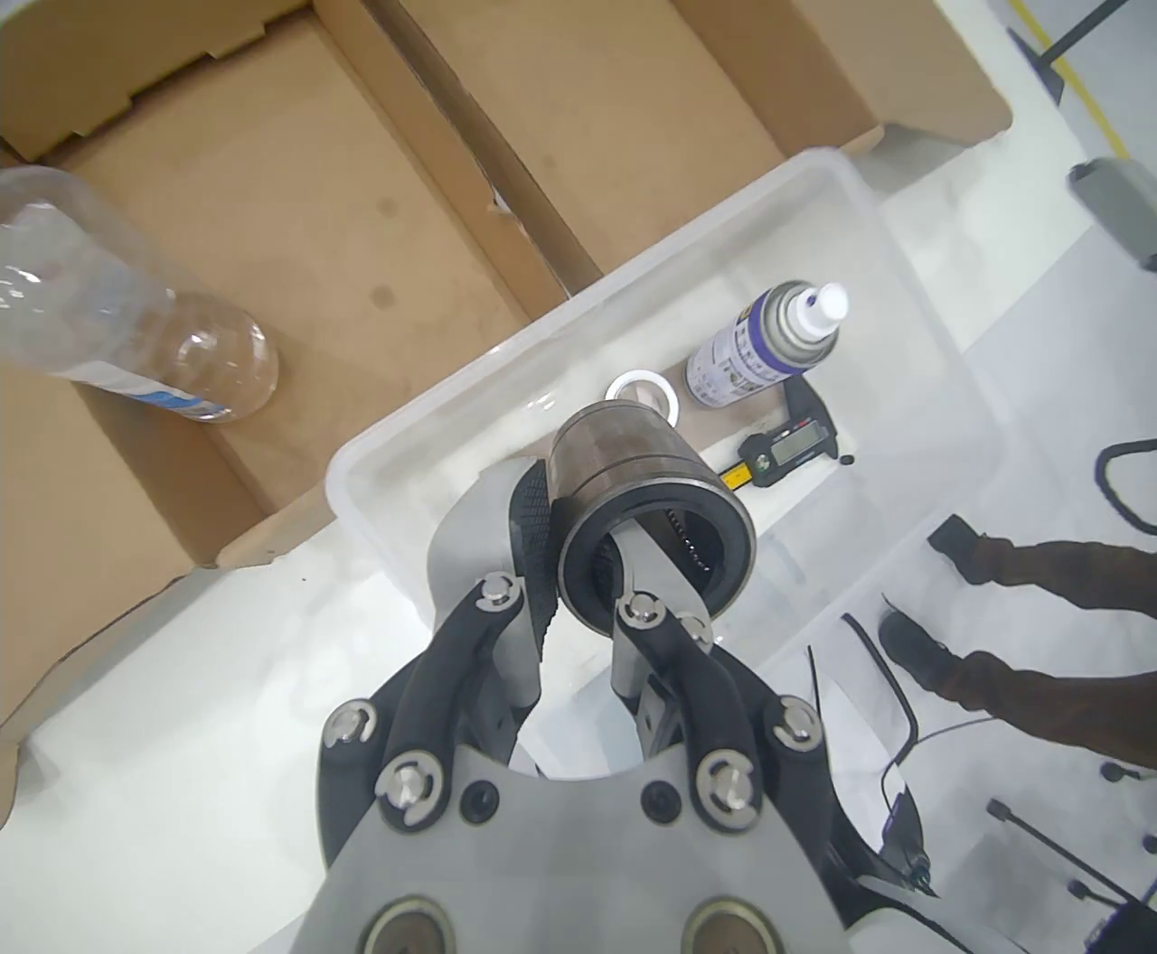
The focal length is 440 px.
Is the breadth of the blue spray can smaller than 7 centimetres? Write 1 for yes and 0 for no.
1

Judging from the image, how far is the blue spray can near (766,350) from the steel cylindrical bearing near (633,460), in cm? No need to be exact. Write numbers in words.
Thirteen centimetres

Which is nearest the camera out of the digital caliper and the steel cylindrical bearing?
The steel cylindrical bearing

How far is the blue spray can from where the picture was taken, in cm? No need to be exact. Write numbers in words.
Twenty-one centimetres

